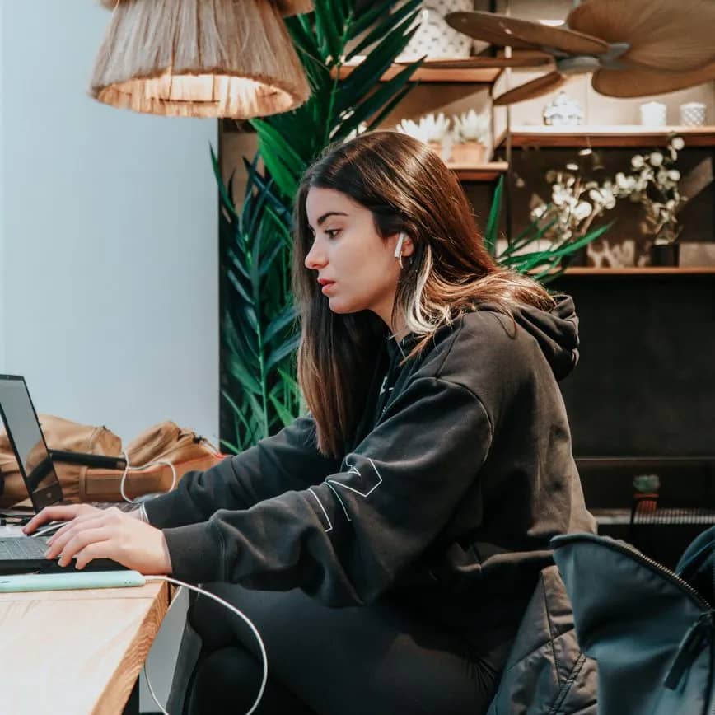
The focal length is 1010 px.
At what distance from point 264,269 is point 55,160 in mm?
899

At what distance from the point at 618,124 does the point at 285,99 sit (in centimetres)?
316

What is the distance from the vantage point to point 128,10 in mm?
1750

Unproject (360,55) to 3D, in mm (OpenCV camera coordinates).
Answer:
(12, -1236, 4129)

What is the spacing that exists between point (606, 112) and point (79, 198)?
262 centimetres

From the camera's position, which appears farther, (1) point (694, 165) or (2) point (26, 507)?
(1) point (694, 165)

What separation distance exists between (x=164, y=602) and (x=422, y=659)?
1.09ft

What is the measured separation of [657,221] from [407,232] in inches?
134

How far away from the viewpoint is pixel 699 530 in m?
4.46

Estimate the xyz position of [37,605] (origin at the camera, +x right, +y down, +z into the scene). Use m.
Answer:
(-0.35, 0.27, 1.10)

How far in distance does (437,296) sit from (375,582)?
1.49 ft

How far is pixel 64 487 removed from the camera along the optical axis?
7.10 feet

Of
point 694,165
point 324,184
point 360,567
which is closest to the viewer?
point 360,567

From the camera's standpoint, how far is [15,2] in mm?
3346

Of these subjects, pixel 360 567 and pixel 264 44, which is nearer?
pixel 360 567

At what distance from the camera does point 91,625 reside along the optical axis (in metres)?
1.01

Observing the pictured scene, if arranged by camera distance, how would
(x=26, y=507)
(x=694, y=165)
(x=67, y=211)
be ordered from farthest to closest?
(x=694, y=165) > (x=67, y=211) > (x=26, y=507)

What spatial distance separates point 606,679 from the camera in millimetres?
769

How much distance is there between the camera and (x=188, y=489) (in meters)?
1.68

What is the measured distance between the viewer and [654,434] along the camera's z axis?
4.82m

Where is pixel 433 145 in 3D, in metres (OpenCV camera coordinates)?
(0.32, -0.89, 4.21)

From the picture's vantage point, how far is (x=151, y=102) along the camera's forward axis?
2.02m

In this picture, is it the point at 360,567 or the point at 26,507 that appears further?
the point at 26,507
